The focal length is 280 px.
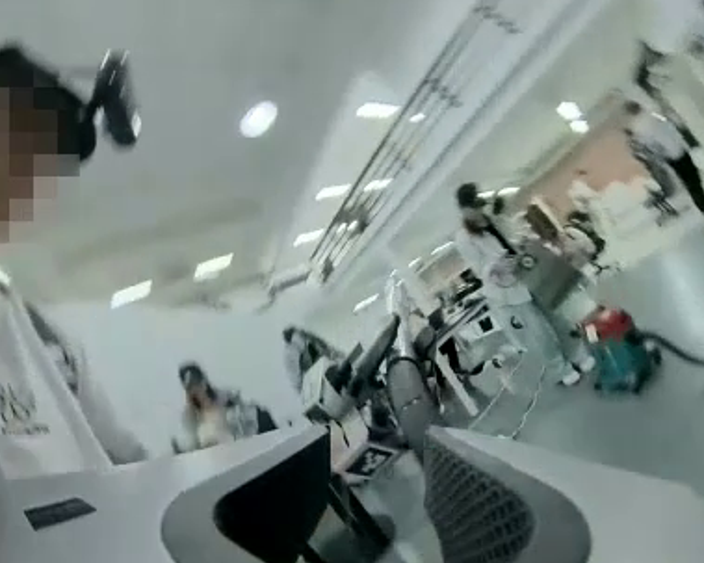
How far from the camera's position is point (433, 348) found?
2.33 metres

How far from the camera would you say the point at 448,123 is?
3.54 metres

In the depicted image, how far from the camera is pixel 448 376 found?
7.576 feet

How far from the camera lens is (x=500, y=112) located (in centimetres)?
301.6

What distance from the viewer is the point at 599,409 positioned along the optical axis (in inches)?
46.29

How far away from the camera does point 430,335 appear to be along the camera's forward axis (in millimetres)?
2535

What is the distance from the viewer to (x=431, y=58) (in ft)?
11.56

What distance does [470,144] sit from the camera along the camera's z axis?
3499mm

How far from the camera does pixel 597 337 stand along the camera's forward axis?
1231 millimetres
